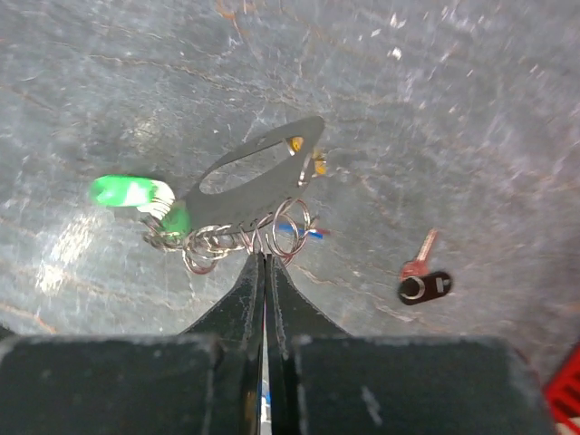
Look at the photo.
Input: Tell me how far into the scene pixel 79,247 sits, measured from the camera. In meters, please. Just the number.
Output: 0.293
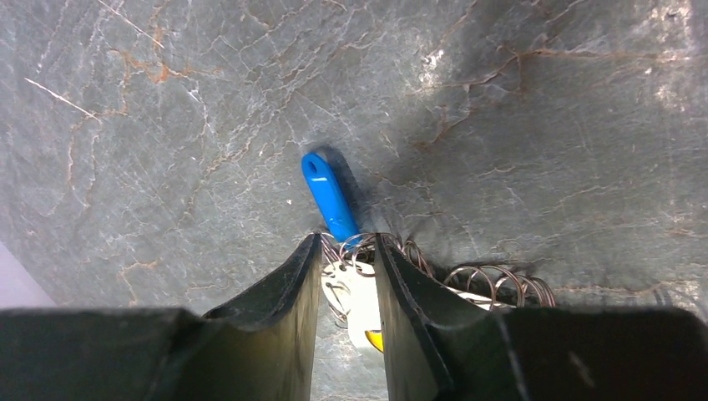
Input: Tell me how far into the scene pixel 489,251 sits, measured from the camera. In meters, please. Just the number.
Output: 0.142
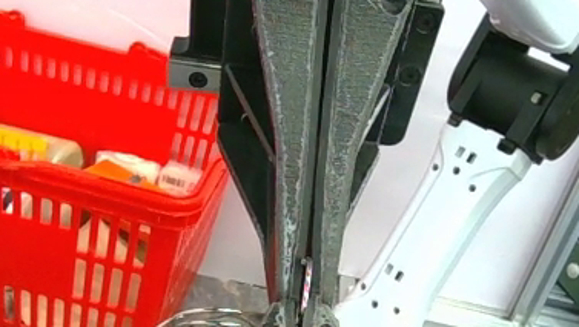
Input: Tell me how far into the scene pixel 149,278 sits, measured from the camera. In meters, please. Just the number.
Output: 0.527
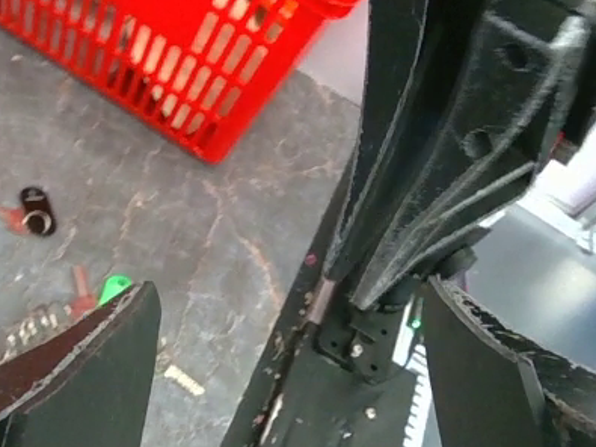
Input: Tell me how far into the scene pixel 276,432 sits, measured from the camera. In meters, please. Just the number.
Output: 0.494
